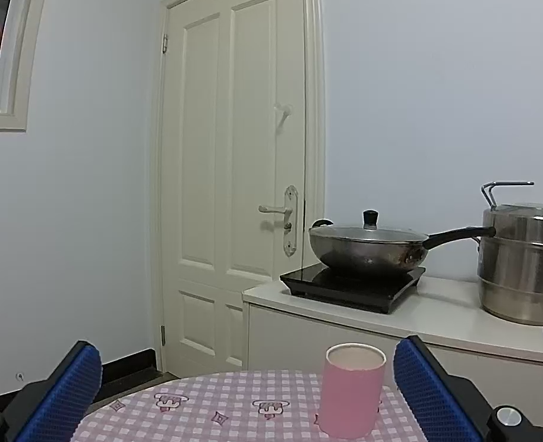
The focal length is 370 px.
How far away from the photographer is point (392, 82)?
1.098m

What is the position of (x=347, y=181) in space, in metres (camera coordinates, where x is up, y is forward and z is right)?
(0.132, 1.214, 0.256)

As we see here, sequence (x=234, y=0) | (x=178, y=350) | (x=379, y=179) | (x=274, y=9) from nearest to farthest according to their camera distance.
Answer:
1. (x=379, y=179)
2. (x=274, y=9)
3. (x=234, y=0)
4. (x=178, y=350)

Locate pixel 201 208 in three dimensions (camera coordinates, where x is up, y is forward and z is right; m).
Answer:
(0.057, 1.620, -0.312)

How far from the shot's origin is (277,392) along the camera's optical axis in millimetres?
533

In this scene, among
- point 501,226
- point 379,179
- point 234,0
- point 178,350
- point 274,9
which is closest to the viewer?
point 501,226

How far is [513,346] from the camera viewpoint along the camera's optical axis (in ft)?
1.716

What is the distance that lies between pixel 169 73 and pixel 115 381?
1.616 meters

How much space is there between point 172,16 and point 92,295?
1483 mm

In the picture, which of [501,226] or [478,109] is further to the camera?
[478,109]

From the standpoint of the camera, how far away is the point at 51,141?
1.395m

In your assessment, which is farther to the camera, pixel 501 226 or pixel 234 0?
pixel 234 0

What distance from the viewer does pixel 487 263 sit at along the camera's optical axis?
0.712 m

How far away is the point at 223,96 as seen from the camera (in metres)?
1.508

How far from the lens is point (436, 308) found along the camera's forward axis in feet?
2.482

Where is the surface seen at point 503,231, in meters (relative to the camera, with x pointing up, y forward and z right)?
(-0.017, 0.669, 0.493)

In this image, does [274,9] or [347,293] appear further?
[274,9]

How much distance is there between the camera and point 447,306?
76.0 cm

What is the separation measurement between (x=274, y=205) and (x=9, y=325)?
125.7 cm

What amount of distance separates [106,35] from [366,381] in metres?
1.850

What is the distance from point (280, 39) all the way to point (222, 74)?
0.316 metres

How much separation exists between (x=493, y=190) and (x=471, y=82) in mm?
334

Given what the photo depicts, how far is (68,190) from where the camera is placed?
148.4cm
